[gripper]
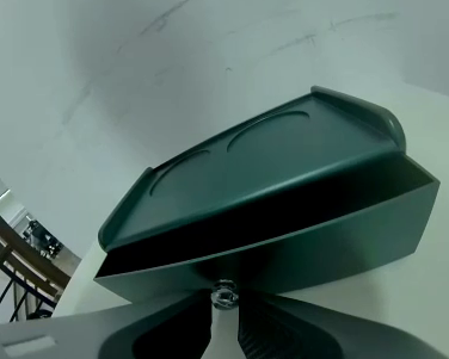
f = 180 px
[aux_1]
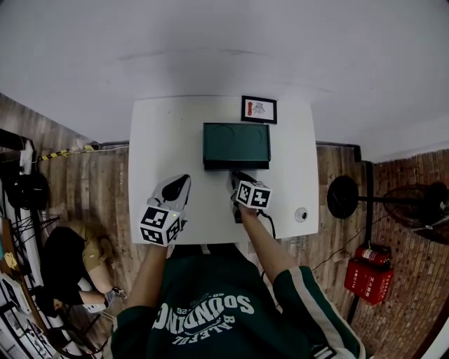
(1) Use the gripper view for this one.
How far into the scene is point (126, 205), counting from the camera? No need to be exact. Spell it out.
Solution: Seven inches
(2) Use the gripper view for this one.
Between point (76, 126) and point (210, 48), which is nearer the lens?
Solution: Point (210, 48)
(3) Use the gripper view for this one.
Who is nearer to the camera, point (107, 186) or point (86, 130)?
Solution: Point (86, 130)
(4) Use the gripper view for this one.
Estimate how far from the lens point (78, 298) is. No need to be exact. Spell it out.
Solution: Nine inches
